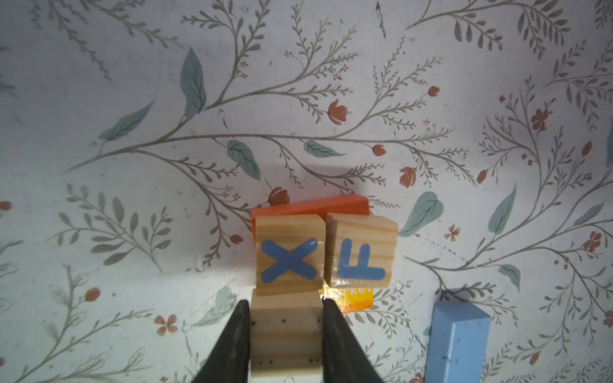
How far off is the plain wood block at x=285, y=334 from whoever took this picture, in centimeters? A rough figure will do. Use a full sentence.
The distance between the lens and the plain wood block at x=285, y=334 is 8 cm.
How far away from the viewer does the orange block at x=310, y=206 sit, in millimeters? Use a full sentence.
The orange block at x=310, y=206 lies at roughly 108 mm from the camera.
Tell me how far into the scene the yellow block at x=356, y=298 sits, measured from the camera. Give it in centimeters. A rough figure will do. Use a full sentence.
The yellow block at x=356, y=298 lies at roughly 12 cm from the camera.
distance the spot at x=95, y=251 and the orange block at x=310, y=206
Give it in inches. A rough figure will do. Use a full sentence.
The actual distance between the spot at x=95, y=251 and the orange block at x=310, y=206 is close to 4 in.
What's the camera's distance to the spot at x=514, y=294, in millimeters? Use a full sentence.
Seen from the camera, the spot at x=514, y=294 lies at a depth of 156 mm.
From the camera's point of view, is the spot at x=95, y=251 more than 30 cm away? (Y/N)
N
